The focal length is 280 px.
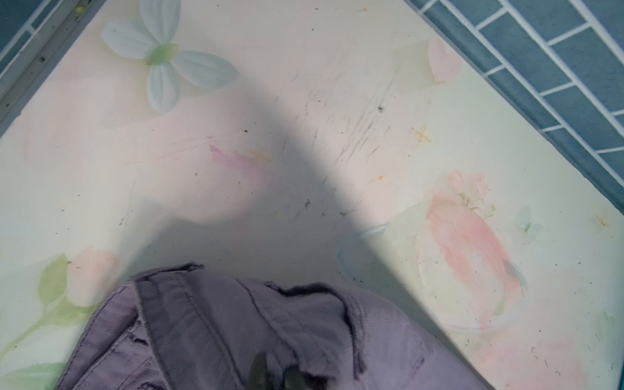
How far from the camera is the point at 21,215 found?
0.192 meters

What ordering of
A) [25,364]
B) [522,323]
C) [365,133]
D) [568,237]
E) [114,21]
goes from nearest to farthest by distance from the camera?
[25,364]
[114,21]
[365,133]
[522,323]
[568,237]

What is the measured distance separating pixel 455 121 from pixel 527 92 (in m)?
0.104

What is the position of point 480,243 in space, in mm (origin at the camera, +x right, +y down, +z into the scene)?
(207, 57, 387)

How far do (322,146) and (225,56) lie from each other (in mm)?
129

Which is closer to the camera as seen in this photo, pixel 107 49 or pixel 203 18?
pixel 107 49

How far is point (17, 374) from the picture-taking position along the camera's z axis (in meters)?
0.184

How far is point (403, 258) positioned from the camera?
33.6 centimetres

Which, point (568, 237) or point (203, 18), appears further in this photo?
point (568, 237)

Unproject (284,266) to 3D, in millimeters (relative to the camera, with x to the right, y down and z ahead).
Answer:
(-30, 67, 277)

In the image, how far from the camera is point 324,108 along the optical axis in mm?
307

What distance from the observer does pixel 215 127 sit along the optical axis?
258mm

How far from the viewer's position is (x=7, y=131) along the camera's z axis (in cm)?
19.2

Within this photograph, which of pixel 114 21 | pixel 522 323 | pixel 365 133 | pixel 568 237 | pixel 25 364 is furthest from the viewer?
pixel 568 237

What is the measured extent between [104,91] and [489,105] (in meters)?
0.451

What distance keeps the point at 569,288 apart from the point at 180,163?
54.8 centimetres

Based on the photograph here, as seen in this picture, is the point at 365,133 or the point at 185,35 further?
the point at 365,133

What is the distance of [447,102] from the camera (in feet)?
1.242

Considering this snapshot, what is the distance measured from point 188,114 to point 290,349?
8.19 inches

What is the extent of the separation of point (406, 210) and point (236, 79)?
23.2cm

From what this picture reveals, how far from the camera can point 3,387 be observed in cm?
18.0

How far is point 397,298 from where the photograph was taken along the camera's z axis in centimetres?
33.0

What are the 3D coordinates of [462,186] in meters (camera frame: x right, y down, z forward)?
(0.183, -0.009, 0.380)
